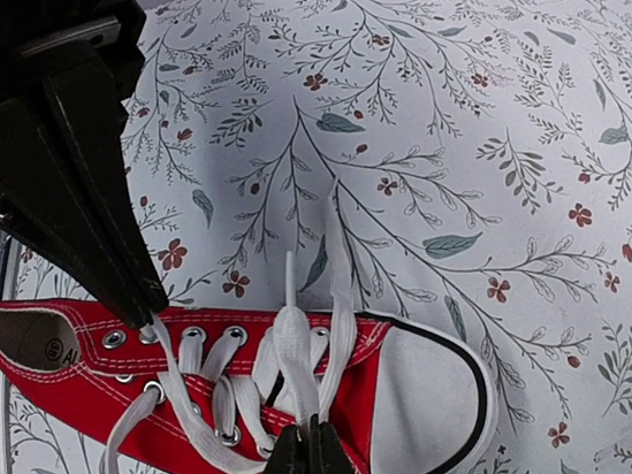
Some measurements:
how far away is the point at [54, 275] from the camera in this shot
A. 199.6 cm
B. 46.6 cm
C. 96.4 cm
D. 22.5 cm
D. 22.5 cm
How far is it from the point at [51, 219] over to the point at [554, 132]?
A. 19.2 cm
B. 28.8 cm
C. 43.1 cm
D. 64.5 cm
B. 28.8 cm
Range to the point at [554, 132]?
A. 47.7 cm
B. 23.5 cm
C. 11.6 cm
B. 23.5 cm
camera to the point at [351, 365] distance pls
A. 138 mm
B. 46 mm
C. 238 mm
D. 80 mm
A. 138 mm
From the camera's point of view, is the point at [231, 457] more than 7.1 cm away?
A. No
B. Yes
B. Yes
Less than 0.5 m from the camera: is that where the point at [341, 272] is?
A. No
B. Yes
B. Yes
